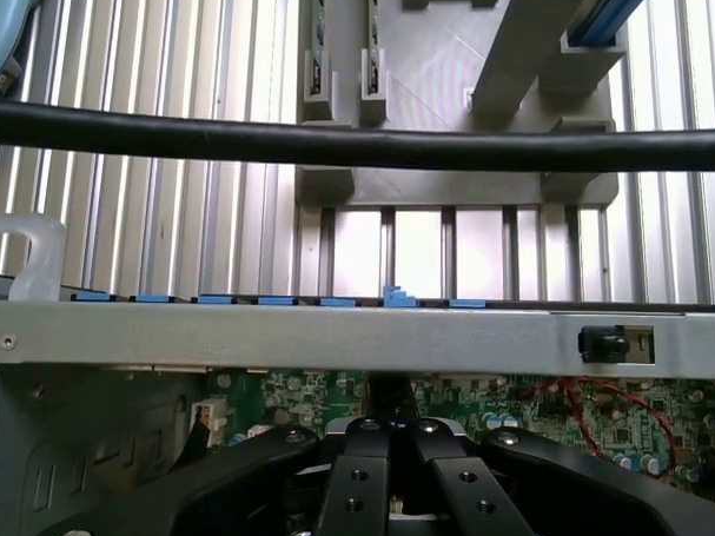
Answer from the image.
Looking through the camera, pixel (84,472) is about 0.170 m away.
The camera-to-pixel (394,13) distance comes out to 0.321 m.
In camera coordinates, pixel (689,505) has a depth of 0.078 m.
